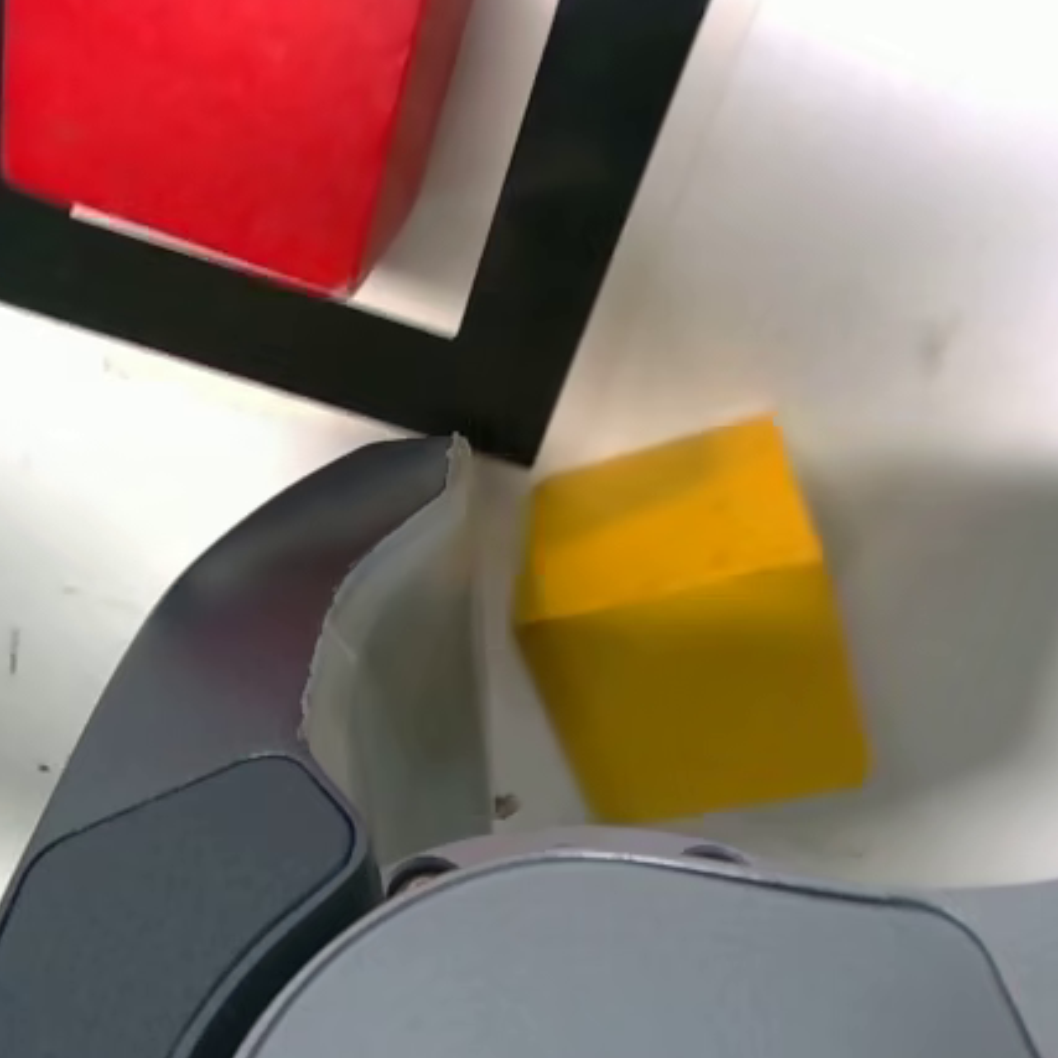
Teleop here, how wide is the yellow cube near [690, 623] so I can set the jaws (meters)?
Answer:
0.039 meters
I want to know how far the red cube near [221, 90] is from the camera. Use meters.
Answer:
0.095 meters
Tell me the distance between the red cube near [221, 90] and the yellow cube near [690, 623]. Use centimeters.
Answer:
8.2 centimeters
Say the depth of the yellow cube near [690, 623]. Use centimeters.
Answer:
12.4 centimeters
